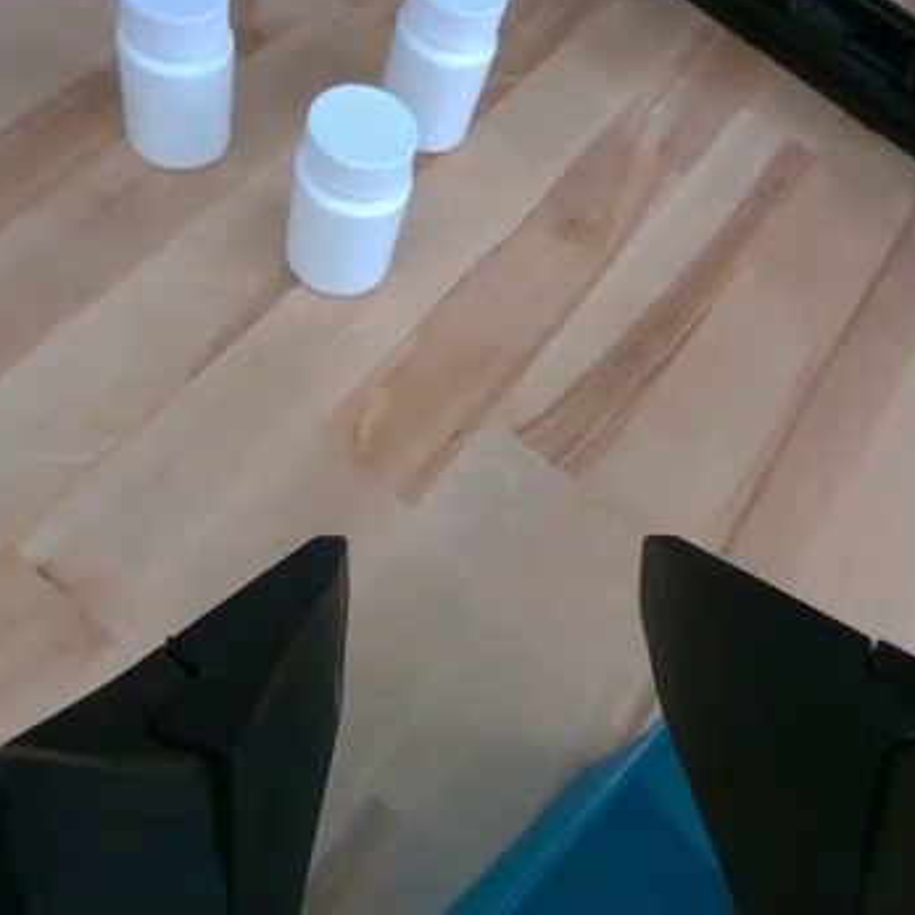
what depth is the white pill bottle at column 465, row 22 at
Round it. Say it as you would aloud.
thirty-one centimetres
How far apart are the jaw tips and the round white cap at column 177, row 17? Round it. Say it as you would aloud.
twenty-five centimetres
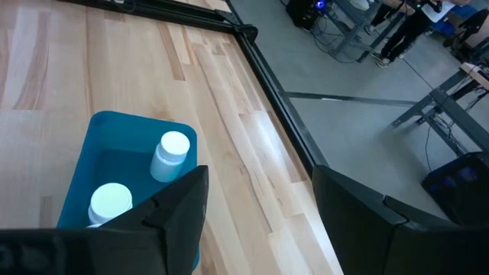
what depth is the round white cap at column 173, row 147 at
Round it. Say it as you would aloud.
thirty centimetres
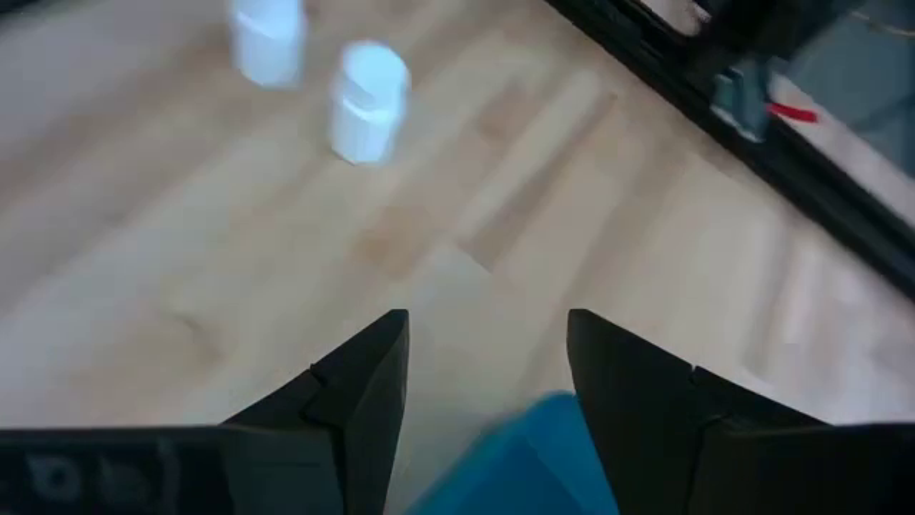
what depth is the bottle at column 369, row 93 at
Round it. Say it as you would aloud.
twenty-six centimetres
